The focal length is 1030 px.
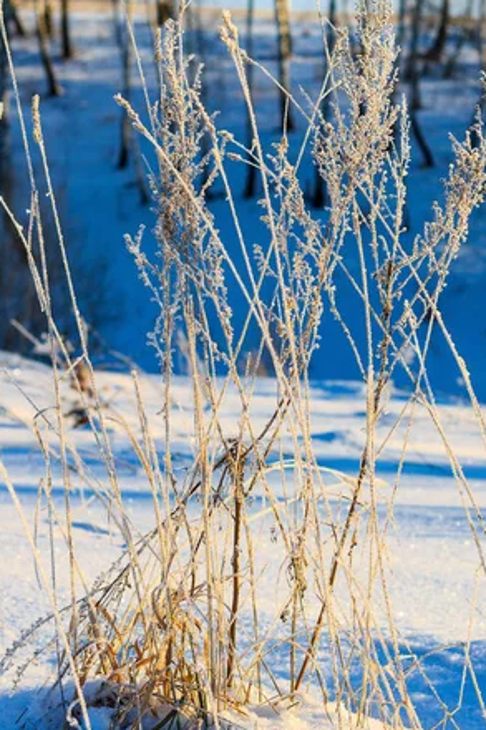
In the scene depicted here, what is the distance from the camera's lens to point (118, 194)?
17444 millimetres

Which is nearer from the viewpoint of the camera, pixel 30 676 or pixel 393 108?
pixel 393 108

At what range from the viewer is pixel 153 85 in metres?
18.4

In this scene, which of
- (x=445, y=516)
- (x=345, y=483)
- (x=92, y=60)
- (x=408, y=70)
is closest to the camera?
(x=345, y=483)

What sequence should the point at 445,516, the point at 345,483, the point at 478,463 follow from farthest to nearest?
the point at 478,463 > the point at 445,516 > the point at 345,483

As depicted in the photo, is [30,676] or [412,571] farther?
[412,571]

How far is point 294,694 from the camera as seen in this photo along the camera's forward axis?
4.79ft

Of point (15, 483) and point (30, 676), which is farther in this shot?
point (15, 483)

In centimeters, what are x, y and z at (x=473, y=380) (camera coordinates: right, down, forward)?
(251, 17, 1123)

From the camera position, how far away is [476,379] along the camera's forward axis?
11150mm

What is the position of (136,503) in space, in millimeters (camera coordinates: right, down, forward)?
(-324, 423, 3153)

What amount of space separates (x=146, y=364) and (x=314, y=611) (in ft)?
32.3

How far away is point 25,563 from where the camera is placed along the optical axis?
2327 mm

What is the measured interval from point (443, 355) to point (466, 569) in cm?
969

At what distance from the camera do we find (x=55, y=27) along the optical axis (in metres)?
24.7

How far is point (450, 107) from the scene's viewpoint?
729 inches

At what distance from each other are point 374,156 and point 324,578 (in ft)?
1.70

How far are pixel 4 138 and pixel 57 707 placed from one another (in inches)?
519

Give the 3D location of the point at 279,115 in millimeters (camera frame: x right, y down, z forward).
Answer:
(651, -4450, 18305)

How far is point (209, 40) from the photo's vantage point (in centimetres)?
2266

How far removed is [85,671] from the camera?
58.0 inches

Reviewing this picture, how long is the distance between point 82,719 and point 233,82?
21.5m

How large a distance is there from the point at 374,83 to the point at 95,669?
0.95 m
